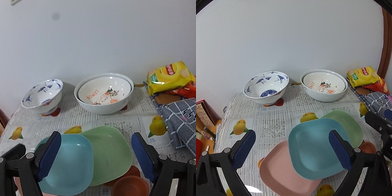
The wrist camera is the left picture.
Question: Which one's further back, point <132, 9> or the brown saucer at <129, 191>? Answer in JSON.
Answer: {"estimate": "point <132, 9>"}

Question: Which is nearer to us in this shot, point <32, 93> or point <151, 156>? Answer in JSON.
Answer: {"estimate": "point <151, 156>"}

Question: Am I right that point <55, 51> is closer to the camera than point <78, 13>, or not? Answer in JSON.
Answer: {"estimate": false}

Question: Is it more than 90 cm from the camera to the white cartoon bowl at <104, 96>? Answer in JSON.
Answer: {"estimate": false}

Question: Give me the direct distance from the brown saucer at <129, 191> to the white cartoon bowl at <104, 96>. [centimetres] Answer in JSON.
Answer: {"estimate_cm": 32.3}

Question: Give an estimate of the distance between point <33, 52> and point <55, 51>. [centimetres] Answer in JSON.
Answer: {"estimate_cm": 10.2}

Question: How far does the camera sit from point <33, 52> (centimetres)? Answer in JSON.
Answer: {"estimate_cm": 39.6}

Question: Can you tell how far point <19, 37> is from the camera (centimetres)? Answer in JSON.
Answer: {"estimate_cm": 34.6}

